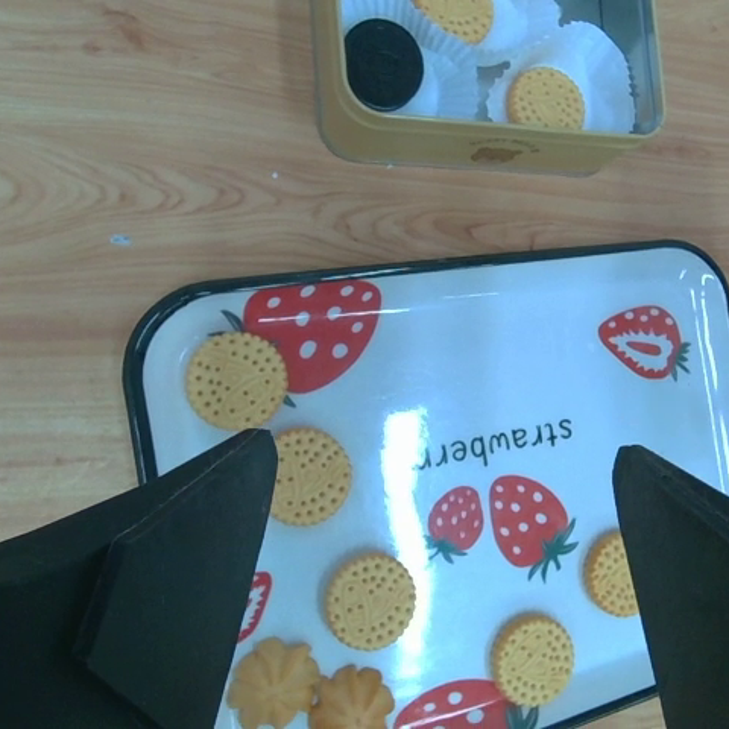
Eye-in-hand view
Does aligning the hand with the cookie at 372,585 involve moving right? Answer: no
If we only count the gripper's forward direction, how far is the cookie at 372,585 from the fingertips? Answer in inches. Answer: 1.9 inches
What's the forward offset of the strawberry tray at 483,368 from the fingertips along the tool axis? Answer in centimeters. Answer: 15.9 centimeters
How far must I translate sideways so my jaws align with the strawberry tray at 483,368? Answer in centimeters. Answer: 2.0 centimeters to the right
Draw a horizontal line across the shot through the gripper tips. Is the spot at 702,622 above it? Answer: no
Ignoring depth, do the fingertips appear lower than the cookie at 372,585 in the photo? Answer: no
